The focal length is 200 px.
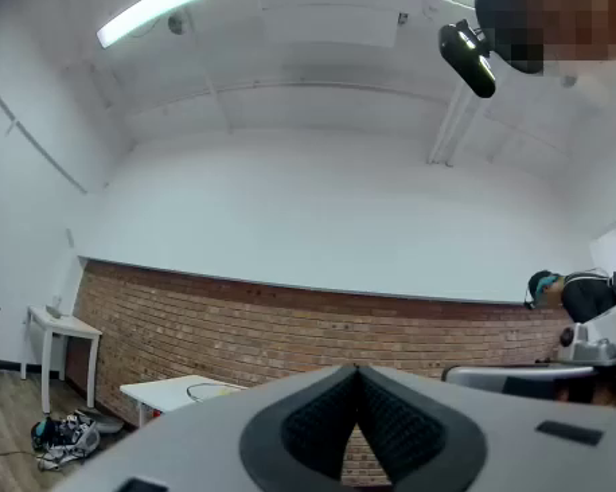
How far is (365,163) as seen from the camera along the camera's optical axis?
1787mm

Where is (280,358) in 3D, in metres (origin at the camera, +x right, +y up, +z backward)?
(-0.209, -0.746, -1.264)

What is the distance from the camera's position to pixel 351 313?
133.5 cm

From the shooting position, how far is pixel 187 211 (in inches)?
69.76

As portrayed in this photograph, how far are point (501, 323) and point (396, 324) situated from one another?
0.936 m

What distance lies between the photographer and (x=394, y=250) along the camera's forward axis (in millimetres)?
1364

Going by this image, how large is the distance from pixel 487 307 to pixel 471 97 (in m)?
1.743

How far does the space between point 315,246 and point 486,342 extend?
4.981ft

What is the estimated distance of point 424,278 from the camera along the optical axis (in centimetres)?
124.2

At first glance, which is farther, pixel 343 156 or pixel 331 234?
pixel 343 156

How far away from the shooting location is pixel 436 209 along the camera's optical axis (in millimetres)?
1487

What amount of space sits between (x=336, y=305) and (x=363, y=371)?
133.4 centimetres

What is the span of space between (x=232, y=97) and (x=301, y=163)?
1124mm

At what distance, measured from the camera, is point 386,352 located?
1176 millimetres

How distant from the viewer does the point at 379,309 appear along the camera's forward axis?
1316mm

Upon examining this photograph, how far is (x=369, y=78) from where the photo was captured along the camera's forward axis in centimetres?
152.4

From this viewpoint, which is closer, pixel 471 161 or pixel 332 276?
pixel 332 276

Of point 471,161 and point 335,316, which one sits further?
point 471,161

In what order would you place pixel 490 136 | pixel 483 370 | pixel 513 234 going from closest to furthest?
pixel 483 370
pixel 513 234
pixel 490 136

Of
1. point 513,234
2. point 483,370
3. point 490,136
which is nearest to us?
point 483,370

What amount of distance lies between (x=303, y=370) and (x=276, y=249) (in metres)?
0.854

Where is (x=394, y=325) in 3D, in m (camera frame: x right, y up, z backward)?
(0.589, -0.558, -1.249)

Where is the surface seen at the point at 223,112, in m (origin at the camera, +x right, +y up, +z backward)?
(-0.968, 1.465, -2.059)
